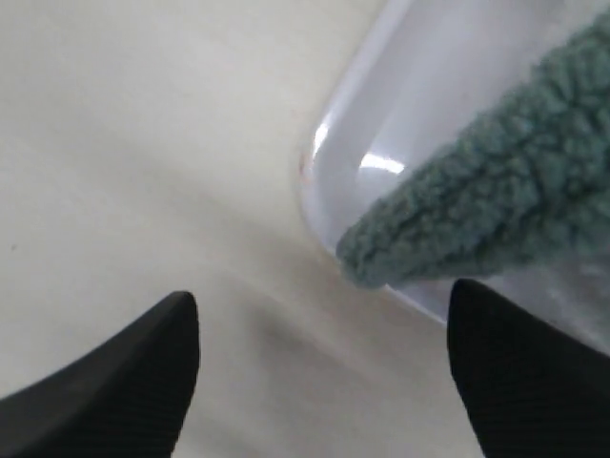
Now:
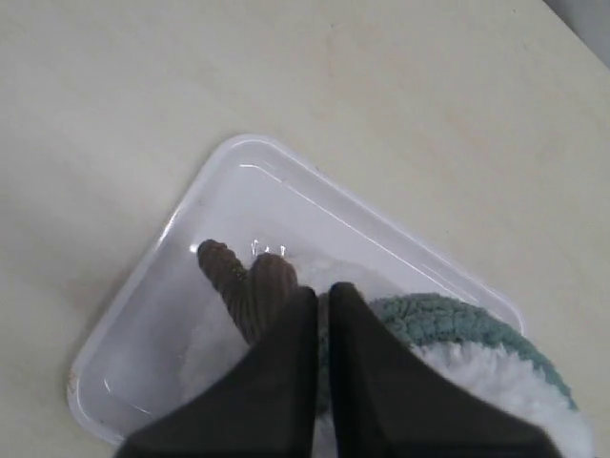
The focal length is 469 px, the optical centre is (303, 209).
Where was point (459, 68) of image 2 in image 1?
out of view
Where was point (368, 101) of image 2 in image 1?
out of view
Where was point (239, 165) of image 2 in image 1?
out of view
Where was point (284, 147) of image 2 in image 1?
out of view
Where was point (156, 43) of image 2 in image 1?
out of view
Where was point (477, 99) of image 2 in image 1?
out of view
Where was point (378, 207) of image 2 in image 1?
out of view
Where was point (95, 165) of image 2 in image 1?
out of view
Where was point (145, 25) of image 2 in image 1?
out of view
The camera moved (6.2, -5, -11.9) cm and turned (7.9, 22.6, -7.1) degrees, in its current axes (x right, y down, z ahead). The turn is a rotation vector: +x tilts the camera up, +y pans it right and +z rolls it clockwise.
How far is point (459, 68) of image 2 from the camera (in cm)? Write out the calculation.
Match in image 1: out of view, so can't triangulate
Depth: about 36.1 cm
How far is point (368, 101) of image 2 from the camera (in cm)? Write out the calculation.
Match in image 1: out of view, so can't triangulate
Depth: about 33.5 cm
